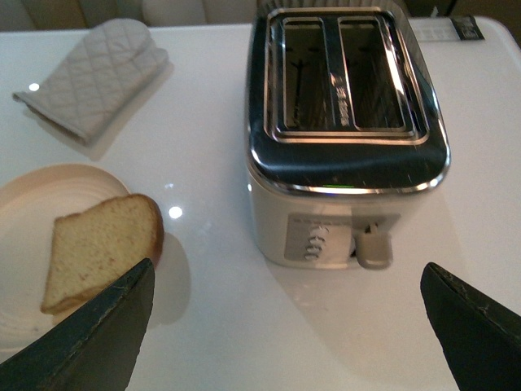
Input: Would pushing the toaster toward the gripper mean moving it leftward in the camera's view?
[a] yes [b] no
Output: [a] yes
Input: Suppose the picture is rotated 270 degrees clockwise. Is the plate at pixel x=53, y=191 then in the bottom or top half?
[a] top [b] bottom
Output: [b] bottom
